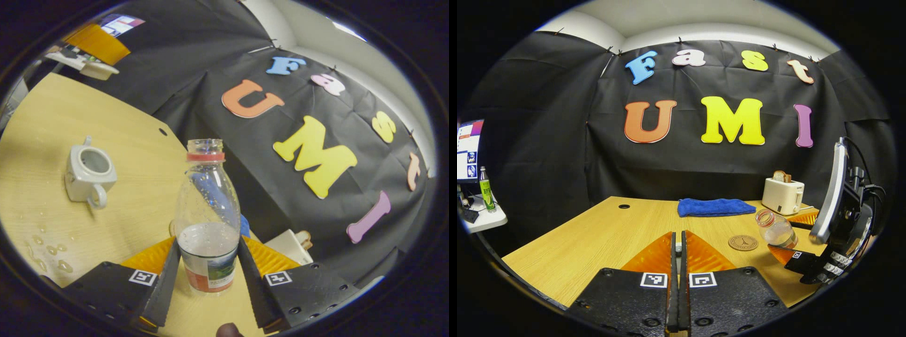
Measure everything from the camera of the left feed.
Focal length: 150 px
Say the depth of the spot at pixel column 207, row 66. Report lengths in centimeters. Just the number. 76.3
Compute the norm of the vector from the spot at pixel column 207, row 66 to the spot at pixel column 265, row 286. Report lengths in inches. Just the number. 42.2
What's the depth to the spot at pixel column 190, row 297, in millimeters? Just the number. 137
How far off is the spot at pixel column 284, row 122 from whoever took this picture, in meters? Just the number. 0.716
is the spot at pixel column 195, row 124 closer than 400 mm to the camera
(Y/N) N
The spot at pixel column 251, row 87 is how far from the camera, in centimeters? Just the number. 78.1
